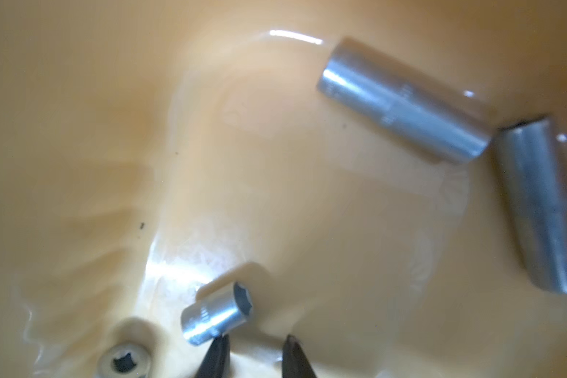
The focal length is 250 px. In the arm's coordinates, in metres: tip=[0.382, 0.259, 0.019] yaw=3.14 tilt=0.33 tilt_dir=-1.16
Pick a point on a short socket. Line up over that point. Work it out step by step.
Short socket: pixel (217, 315)
Spot straight below the gripper: (255, 346)
Error right in the image ≈ -0.013 m
Error up in the image ≈ 0.016 m
Image right, in the arm's axes = (cos(yaw), sin(yaw)) = (cos(3.14), sin(3.14)) = (-1.000, 0.002)
Image up, in the arm's axes = (-sin(yaw), cos(yaw)) = (-0.002, -1.000)
Move = error right × image right + error up × image up = -0.013 × (-1.000, 0.002) + 0.016 × (-0.002, -1.000) = (0.013, -0.016) m
Target = tip + move = (0.382, 0.259) + (0.013, -0.016) = (0.395, 0.243) m
Distance to move = √(0.013² + (-0.016)²) = 0.021 m
Lined up before moving (within 0.02 m)? 0.021 ≥ 0.02, so no
